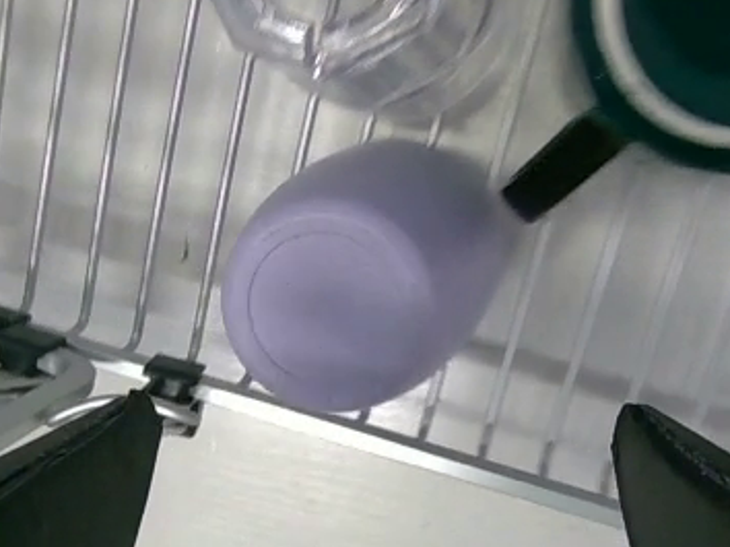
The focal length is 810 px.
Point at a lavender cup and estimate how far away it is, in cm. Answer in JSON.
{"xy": [357, 277], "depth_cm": 18.8}
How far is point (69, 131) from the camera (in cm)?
34.8
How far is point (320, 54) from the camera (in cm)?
19.9
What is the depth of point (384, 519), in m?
0.371
